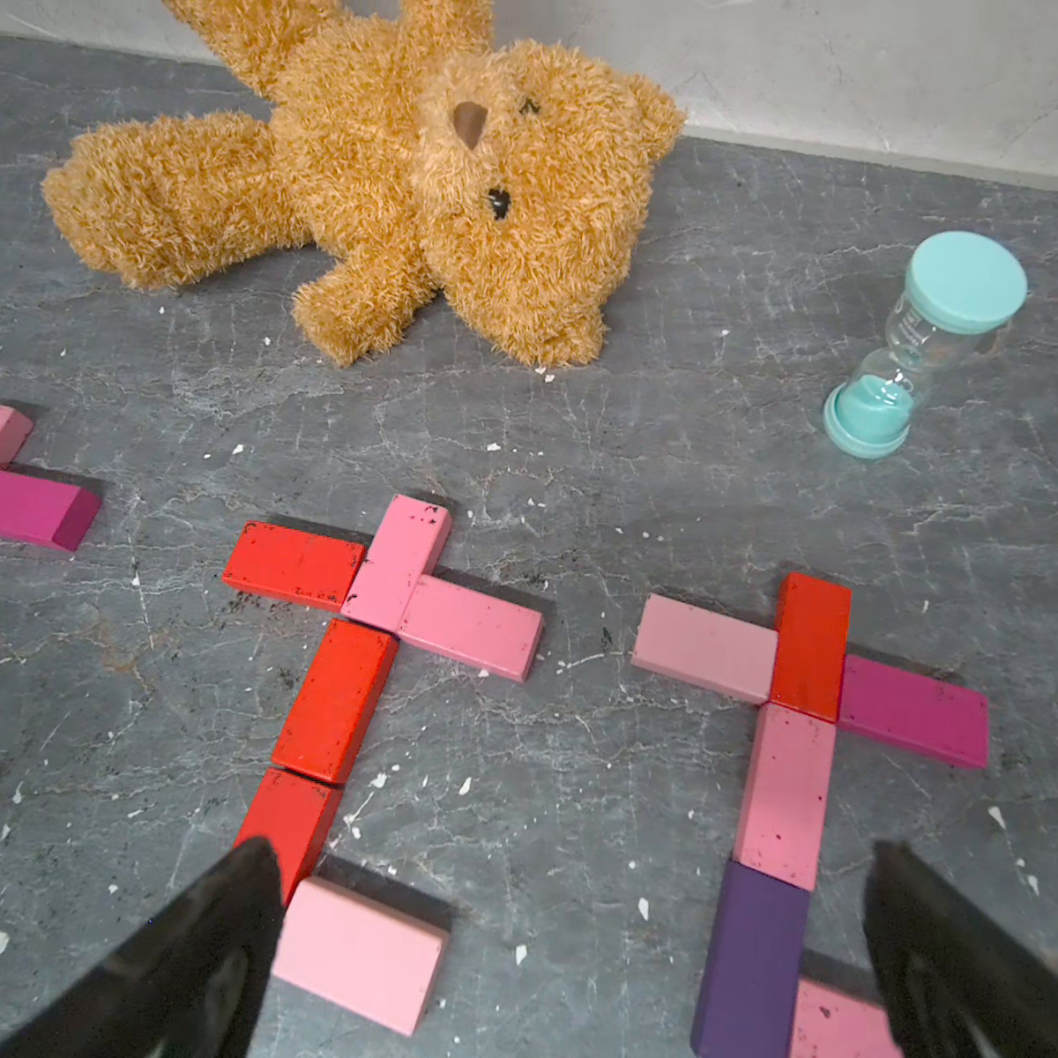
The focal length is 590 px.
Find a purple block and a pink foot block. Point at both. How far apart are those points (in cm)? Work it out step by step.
Purple block: pixel (750, 979), depth: about 21.4 cm
Pink foot block: pixel (357, 953), depth: about 21.8 cm
Offset in the image plane: about 14.4 cm
Depth offset = 21.8 - 21.4 = 0.4 cm
Total distance = sqrt(offset in the image plane^2 + depth offset^2) = sqrt(14.4^2 + 0.4^2) = 14.4 cm
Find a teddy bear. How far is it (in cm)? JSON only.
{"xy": [457, 163], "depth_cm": 26.5}
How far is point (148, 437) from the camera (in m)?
0.322
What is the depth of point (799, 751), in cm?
24.4
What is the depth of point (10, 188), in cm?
39.8
